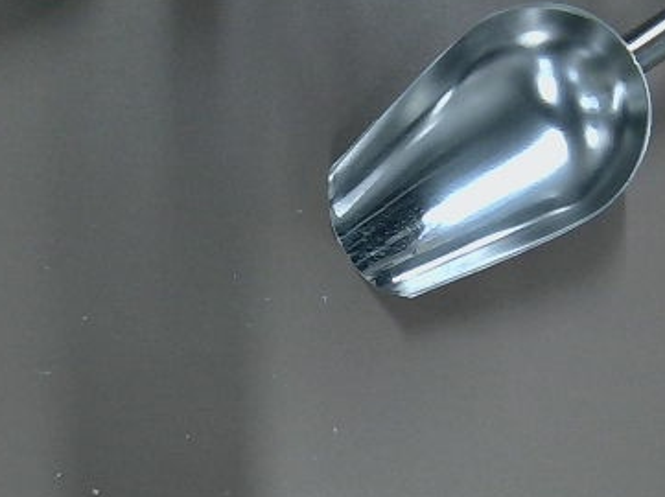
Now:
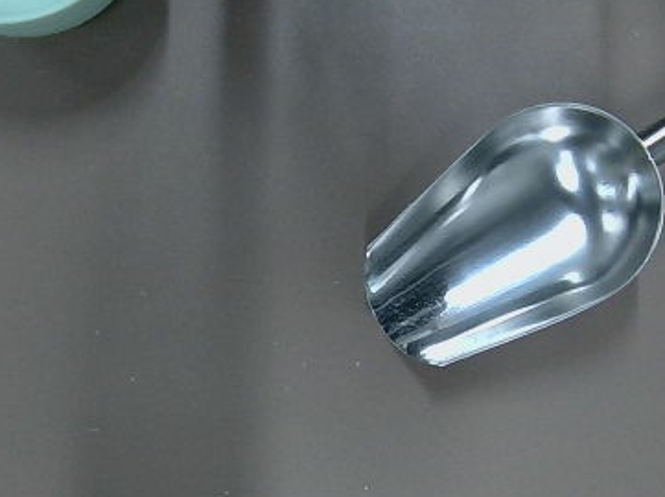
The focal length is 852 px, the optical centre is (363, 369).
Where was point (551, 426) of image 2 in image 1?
[532, 359]
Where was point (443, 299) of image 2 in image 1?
[413, 224]
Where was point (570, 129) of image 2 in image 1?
[548, 34]
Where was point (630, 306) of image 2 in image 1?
[617, 229]
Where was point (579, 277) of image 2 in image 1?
[560, 196]
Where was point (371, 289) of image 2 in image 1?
[336, 215]
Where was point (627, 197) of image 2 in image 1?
[612, 109]
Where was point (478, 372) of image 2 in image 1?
[453, 304]
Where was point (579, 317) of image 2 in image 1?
[560, 241]
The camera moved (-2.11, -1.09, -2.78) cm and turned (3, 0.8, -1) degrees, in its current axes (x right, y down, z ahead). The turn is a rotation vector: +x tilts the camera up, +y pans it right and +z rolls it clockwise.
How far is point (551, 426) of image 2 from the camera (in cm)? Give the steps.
In image 1: (532, 359)
Lens distortion: small
Without the rotation = (532, 359) rotated by (-3, -0.8, 1) degrees = (520, 406)
Disparity in x = 520 - 551 = -31 px
Pixels from centre = 520 - 363 = 157 px
Depth = (focal length * move right - pixels from centre * move ahead) / disparity = (852 * (-2.11) - 157 * (-2.78)) / (-31) = (-1797.72 - (-436.46)) / (-31) = -1361.26 / (-31) = 43.9 cm
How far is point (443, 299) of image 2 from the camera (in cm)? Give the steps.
In image 1: (413, 224)
Lens distortion: small
Without the rotation = (413, 224) rotated by (-3, -0.8, 1) degrees = (403, 270)
Disparity in x = 403 - 443 = -40 px
Pixels from centre = 403 - 363 = 40 px
Depth = (focal length * move right - pixels from centre * move ahead) / disparity = (852 * (-2.11) - 40 * (-2.78)) / (-40) = (-1797.72 - (-111.2)) / (-40) = -1686.52 / (-40) = 42.2 cm
